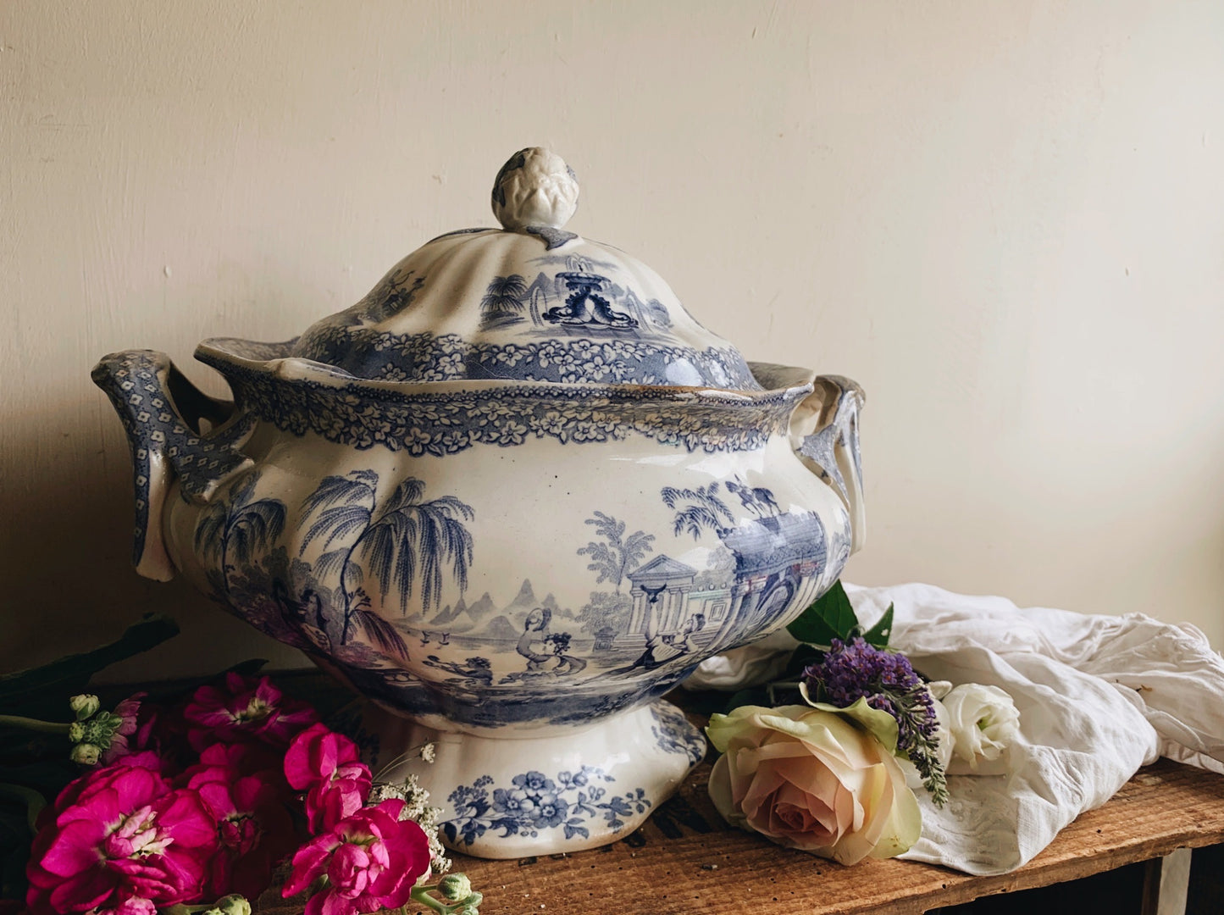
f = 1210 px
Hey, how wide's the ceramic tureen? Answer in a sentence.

Width-wise, the ceramic tureen comes in at 13.4 inches.

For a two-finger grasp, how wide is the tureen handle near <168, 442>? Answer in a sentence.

The physical width of the tureen handle near <168, 442> comes out to 2.2 inches.

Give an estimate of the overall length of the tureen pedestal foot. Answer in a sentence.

In real life, the tureen pedestal foot is about 5.9 inches long.

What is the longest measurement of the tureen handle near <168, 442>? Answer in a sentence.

The true length of the tureen handle near <168, 442>, not its pixel size, is 4.1 inches.

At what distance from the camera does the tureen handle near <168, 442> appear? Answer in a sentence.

The photo places the tureen handle near <168, 442> at a depth of 22.3 inches.

